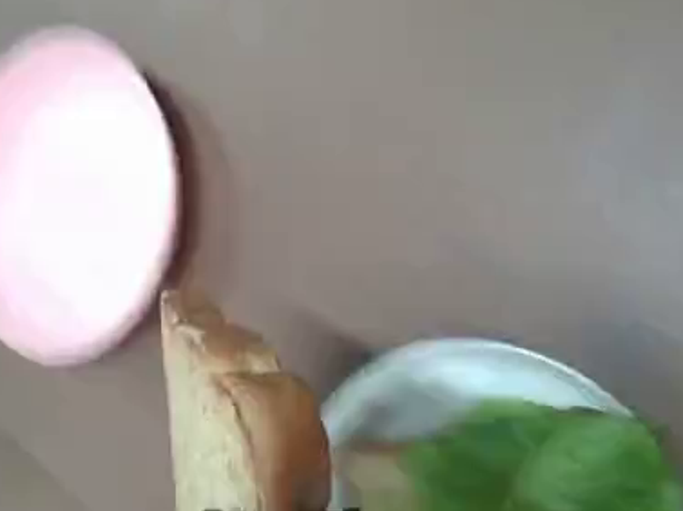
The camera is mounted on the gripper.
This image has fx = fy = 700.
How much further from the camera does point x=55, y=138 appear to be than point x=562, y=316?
147 millimetres
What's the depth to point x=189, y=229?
420 millimetres
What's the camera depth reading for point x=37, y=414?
471 millimetres
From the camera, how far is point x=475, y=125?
346 millimetres
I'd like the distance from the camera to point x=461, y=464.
302 millimetres
